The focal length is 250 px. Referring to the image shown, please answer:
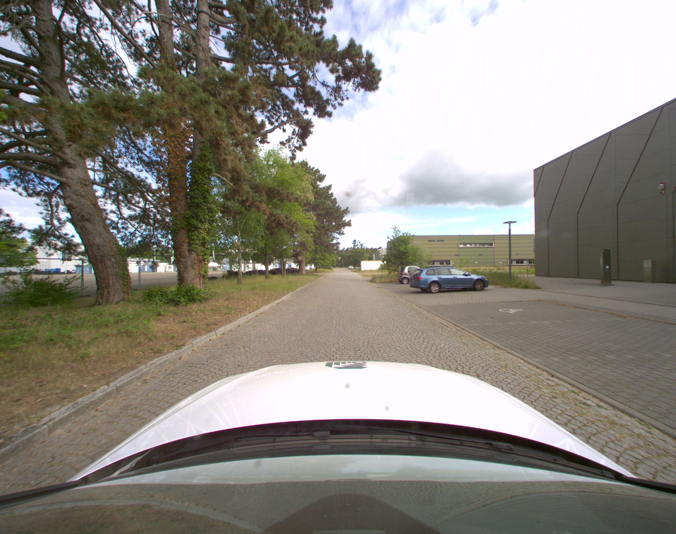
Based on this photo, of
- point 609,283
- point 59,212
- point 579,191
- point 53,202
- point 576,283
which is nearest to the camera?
point 59,212

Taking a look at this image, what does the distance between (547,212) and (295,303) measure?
2371cm

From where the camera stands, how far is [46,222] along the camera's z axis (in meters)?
11.5

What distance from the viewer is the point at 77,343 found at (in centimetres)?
419

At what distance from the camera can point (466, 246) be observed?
7697 centimetres

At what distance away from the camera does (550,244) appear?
21985mm

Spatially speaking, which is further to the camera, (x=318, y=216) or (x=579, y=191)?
(x=318, y=216)

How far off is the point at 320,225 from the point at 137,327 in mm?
24423

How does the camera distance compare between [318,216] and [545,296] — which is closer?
[545,296]

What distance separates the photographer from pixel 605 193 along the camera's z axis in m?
17.3

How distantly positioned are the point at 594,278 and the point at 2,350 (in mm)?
27385

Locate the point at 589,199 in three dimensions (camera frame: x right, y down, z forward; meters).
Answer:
(18.00, -4.73, 18.47)

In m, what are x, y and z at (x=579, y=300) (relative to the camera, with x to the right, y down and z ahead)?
(9.13, 1.33, 9.76)

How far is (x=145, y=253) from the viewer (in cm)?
1343

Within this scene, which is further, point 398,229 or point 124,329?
point 398,229

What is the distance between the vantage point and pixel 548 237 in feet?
72.7

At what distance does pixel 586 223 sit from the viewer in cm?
1865

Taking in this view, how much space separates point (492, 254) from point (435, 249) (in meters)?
17.7

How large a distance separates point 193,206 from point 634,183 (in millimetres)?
24336

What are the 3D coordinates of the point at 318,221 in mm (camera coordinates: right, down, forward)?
(-2769, -4988, 29100)

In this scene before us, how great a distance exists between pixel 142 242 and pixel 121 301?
6823 mm

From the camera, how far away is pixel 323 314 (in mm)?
8026

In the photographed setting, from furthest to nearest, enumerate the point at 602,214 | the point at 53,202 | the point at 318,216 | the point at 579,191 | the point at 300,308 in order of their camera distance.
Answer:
the point at 318,216, the point at 579,191, the point at 602,214, the point at 53,202, the point at 300,308
